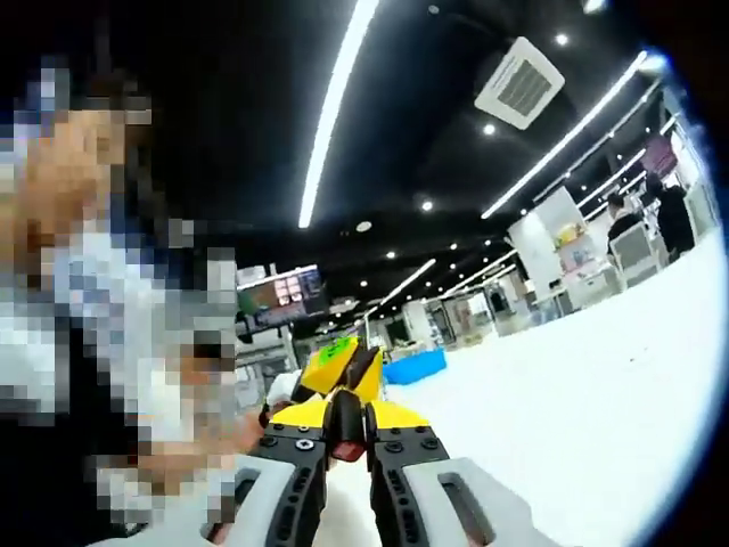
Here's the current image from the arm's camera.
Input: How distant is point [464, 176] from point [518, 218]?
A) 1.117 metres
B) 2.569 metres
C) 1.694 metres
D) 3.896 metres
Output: B) 2.569 metres
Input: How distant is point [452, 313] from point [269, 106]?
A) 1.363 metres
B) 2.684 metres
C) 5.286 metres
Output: C) 5.286 metres
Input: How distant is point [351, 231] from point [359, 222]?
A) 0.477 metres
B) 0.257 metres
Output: B) 0.257 metres
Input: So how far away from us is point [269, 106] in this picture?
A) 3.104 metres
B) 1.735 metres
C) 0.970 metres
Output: B) 1.735 metres
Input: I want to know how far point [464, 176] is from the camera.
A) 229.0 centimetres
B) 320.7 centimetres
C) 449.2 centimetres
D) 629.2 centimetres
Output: B) 320.7 centimetres
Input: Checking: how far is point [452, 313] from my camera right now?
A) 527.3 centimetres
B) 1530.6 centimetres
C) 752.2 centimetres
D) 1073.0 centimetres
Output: A) 527.3 centimetres
